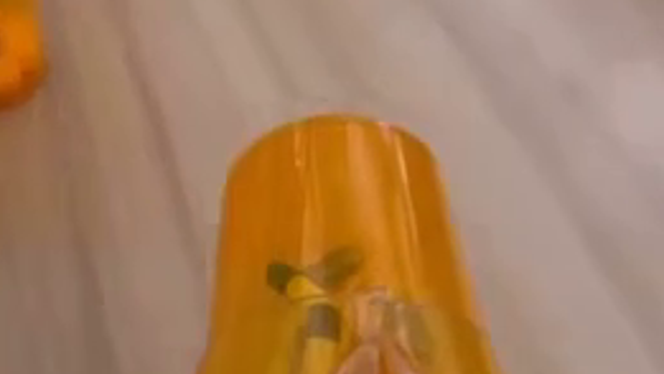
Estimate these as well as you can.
pixel [421, 304] z distance from camera (cm): 10.3
pixel [232, 8] depth (from camera) (cm): 25.3
pixel [253, 16] to pixel [398, 169] dist (cm): 14.1
